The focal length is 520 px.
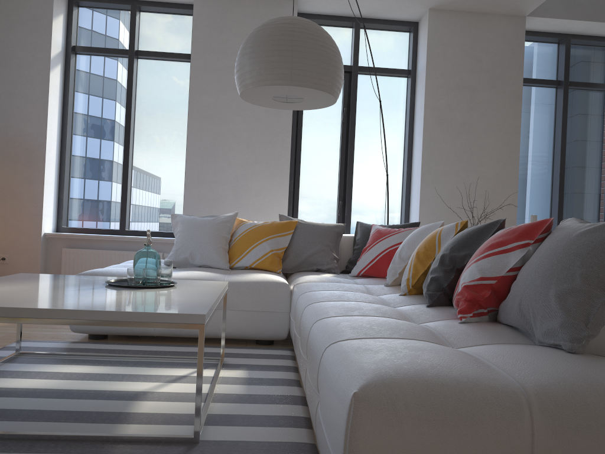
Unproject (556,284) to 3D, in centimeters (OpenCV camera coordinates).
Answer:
(76, 17, 158)

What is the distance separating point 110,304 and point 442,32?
4.51 metres

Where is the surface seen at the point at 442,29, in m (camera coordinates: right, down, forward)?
(1.39, -1.96, 5.21)

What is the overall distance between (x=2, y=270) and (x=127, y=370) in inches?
120

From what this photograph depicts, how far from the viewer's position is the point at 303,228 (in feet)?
13.2

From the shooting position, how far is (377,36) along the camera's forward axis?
5631 millimetres

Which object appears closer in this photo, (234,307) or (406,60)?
(234,307)

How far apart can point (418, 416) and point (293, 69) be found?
192 centimetres

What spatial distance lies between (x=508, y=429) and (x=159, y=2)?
5365mm

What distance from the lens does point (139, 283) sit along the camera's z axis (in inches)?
93.8

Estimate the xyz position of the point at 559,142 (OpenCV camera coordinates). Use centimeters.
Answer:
(278, -91, 568)

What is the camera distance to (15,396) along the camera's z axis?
2130 mm

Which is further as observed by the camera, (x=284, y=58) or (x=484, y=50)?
(x=484, y=50)

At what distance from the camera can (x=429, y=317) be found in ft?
6.90

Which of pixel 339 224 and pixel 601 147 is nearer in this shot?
pixel 339 224

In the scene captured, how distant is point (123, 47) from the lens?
544 centimetres

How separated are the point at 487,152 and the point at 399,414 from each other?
4.58 metres

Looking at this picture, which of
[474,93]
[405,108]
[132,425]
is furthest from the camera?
[405,108]

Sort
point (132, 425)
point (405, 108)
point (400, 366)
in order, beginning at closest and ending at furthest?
point (400, 366), point (132, 425), point (405, 108)

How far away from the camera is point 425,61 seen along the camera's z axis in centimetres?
521

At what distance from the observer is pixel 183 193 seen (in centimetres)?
548

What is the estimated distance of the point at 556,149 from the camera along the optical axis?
18.8 ft

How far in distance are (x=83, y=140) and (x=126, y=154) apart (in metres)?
0.51
